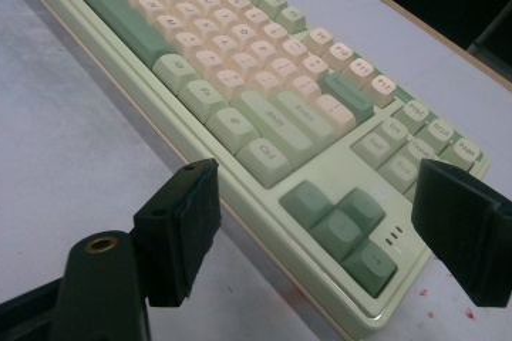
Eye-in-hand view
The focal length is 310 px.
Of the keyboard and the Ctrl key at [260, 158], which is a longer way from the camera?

The keyboard.

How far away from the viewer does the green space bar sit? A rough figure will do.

17 cm.

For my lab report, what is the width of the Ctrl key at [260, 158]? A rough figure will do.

2 cm.

